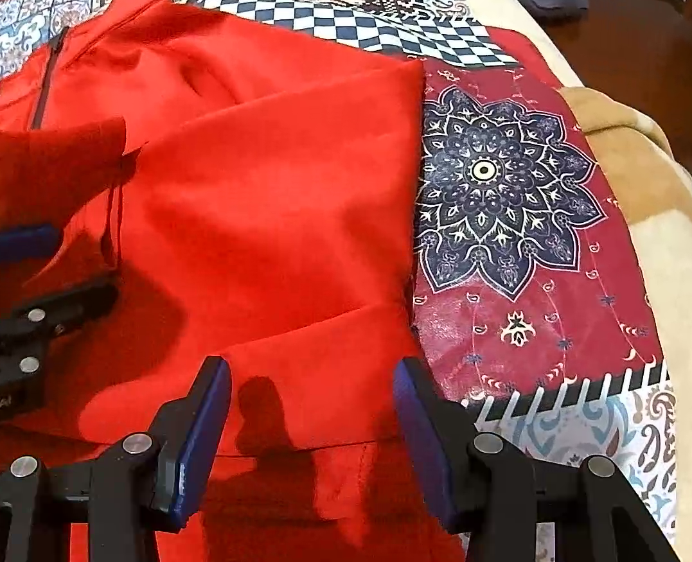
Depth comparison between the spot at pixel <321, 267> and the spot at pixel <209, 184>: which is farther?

The spot at pixel <209, 184>

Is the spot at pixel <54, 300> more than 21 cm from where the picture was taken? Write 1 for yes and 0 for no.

0

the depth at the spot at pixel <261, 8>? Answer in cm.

23.7 cm

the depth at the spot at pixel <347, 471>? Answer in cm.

11.4 cm

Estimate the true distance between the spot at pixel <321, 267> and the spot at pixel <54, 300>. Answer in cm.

11.0 cm

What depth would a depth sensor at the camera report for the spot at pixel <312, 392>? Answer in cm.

12.5 cm

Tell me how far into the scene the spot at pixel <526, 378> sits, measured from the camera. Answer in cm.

13.4 cm

